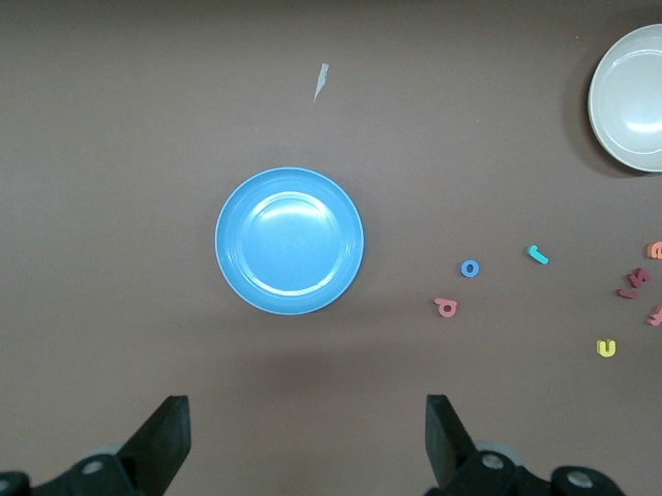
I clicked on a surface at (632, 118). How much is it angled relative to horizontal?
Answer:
2 degrees
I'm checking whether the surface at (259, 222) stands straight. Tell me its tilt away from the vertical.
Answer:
87 degrees
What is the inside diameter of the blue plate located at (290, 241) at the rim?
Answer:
18.6 cm
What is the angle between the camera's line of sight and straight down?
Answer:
3 degrees
